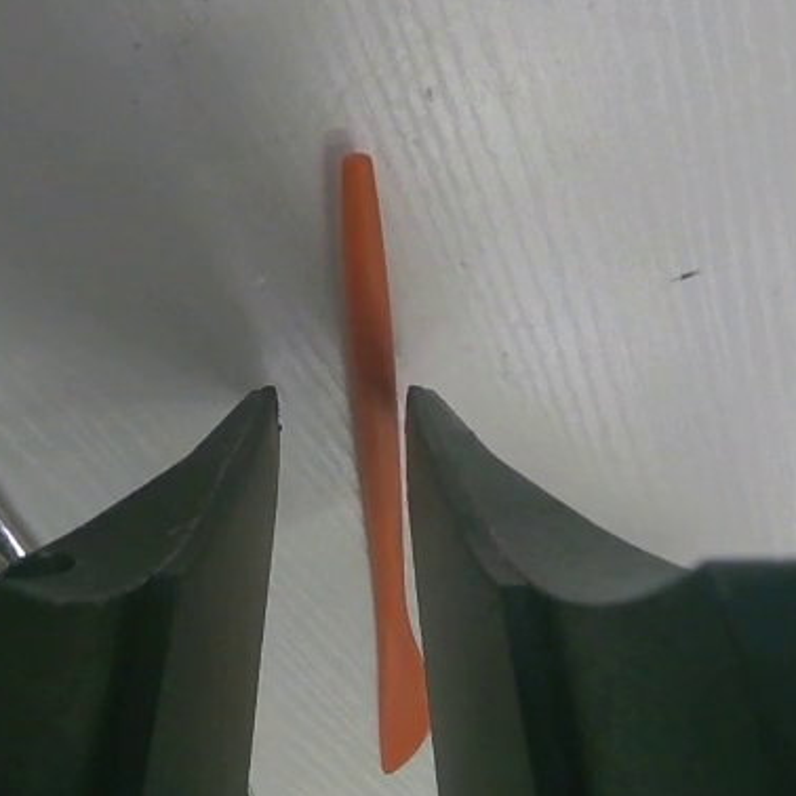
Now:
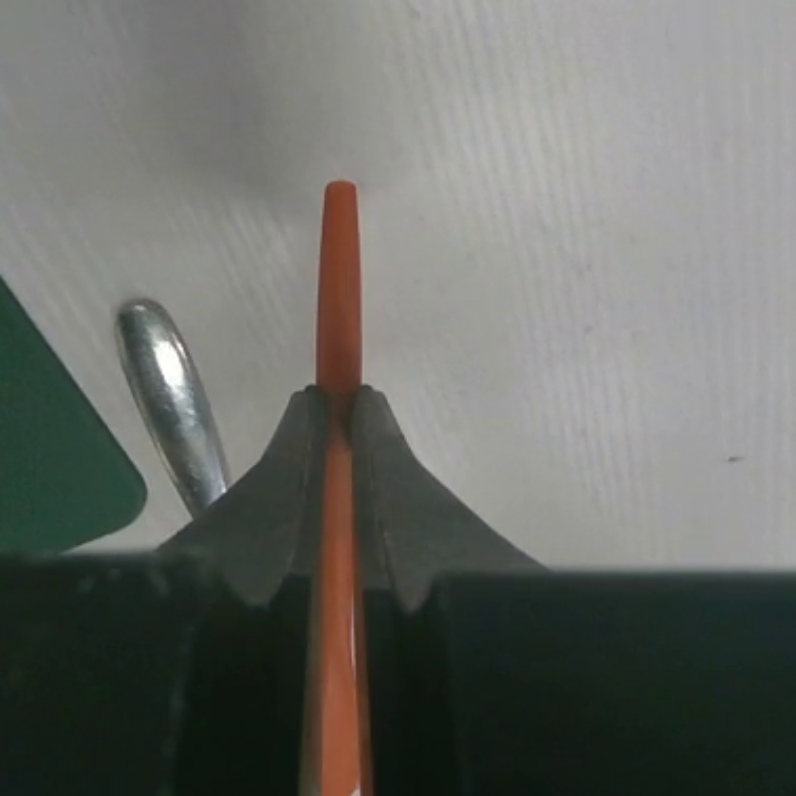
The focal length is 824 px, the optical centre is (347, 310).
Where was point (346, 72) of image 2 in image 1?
out of view
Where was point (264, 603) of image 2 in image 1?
on the gripper
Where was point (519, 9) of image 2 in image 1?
out of view
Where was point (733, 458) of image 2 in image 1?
[690, 275]
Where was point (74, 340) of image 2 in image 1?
out of view
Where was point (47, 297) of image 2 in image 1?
out of view
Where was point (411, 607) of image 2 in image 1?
on the gripper
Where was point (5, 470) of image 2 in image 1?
out of view
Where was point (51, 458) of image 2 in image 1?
out of view
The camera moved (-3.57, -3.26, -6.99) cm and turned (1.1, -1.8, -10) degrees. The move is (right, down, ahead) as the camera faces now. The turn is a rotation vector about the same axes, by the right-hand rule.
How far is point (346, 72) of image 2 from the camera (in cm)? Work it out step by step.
Same point in image 1: out of view, so can't triangulate
Depth by eye ≈ 16.2 cm
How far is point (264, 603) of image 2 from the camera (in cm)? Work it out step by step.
Same point in image 1: it moves with the camera, so can't triangulate
Depth by eye ≈ 4.1 cm
